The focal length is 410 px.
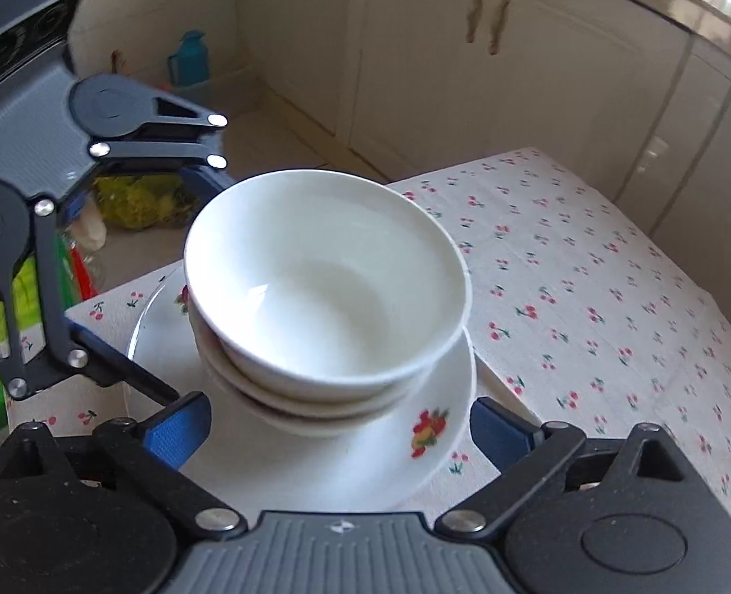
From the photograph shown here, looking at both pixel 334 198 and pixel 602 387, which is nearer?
pixel 334 198

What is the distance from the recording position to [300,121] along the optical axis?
4.535ft

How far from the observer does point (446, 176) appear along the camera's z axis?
0.403 m

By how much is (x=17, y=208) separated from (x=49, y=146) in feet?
0.107

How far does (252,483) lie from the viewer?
18.2 cm

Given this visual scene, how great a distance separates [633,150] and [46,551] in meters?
0.770

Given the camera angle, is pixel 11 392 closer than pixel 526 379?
Yes

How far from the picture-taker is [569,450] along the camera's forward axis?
0.258ft

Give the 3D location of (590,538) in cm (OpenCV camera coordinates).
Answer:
(3.3, 3.4, 4.6)

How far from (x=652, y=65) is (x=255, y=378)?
0.698 metres

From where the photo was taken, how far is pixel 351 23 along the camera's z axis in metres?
0.955

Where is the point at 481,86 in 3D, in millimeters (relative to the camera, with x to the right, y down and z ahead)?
(243, -430, 758)

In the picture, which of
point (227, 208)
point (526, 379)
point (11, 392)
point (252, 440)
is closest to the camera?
point (11, 392)

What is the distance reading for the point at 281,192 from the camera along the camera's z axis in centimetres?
16.9

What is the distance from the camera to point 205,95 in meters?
1.351

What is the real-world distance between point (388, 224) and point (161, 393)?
117mm

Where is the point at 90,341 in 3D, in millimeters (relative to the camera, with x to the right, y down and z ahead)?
(-103, 17, 133)

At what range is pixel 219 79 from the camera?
1350 millimetres

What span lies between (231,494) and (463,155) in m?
0.873

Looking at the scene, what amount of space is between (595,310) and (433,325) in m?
0.237

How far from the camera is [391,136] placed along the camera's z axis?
105.5 centimetres

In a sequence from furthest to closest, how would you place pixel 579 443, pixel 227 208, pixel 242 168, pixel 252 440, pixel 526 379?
pixel 242 168
pixel 526 379
pixel 252 440
pixel 227 208
pixel 579 443

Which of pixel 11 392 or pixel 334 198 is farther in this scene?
pixel 334 198
